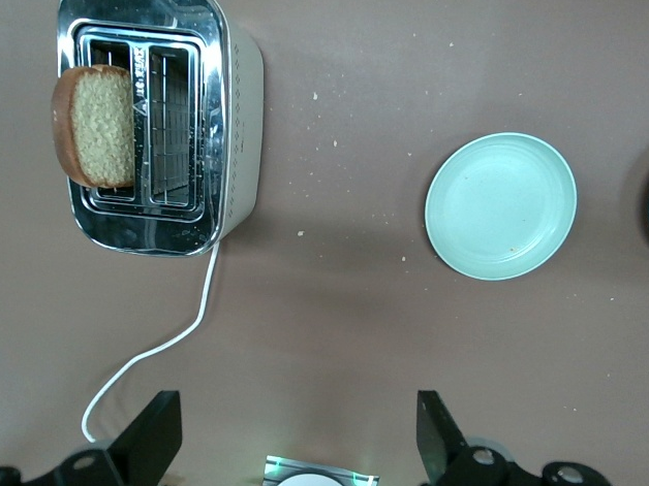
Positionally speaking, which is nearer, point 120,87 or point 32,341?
point 120,87

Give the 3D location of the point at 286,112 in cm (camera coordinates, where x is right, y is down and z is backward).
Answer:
(-5.0, -17.2, -53.0)

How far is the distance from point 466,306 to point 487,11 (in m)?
0.394

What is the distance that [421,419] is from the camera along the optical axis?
14.3 centimetres

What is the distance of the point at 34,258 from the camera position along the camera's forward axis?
599 mm

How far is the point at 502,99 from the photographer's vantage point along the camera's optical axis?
51.6 centimetres

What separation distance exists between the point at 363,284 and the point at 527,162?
0.277 metres

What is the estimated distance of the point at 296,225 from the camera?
57.0cm

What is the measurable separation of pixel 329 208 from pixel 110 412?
20.03 inches

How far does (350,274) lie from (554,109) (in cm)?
34.8

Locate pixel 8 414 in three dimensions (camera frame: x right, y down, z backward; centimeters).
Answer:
(-53.9, 29.3, -67.7)

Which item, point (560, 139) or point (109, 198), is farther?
point (560, 139)

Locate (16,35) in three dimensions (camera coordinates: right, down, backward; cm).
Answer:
(-39.6, -26.7, -51.6)

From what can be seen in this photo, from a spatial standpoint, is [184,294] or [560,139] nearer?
[560,139]

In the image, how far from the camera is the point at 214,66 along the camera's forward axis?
1.149 ft

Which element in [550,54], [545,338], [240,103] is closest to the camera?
[240,103]

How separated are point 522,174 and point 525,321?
0.221 m

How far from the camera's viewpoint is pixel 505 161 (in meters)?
0.529

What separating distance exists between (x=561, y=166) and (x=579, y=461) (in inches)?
19.70

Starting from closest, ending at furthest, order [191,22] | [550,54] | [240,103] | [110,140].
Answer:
[191,22], [110,140], [240,103], [550,54]

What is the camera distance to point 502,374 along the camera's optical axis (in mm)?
619

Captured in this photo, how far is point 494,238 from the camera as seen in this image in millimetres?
558

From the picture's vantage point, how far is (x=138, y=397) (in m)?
0.658
